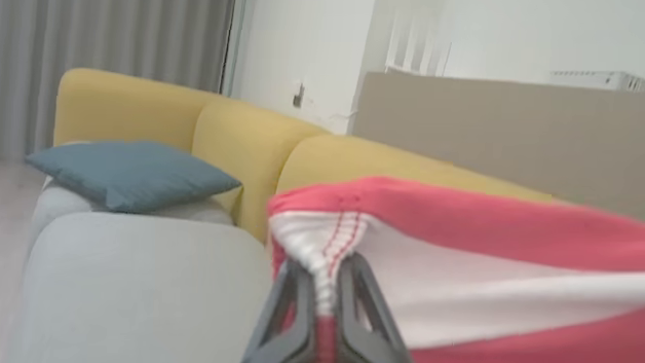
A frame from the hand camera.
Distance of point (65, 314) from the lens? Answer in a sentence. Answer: The depth is 0.76 m.
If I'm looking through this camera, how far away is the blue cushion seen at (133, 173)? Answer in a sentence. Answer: It's 1.46 m away.
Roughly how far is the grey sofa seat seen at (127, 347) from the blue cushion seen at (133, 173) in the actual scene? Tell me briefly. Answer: Just about 0.86 m.
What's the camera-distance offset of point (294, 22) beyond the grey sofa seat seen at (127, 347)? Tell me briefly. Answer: 1.72 m more distance.
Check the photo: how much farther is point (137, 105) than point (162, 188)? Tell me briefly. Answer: Just about 1.07 m.
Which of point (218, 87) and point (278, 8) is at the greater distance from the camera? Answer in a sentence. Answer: Point (218, 87) lies farther out.
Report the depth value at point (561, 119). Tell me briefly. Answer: Roughly 1.02 m.
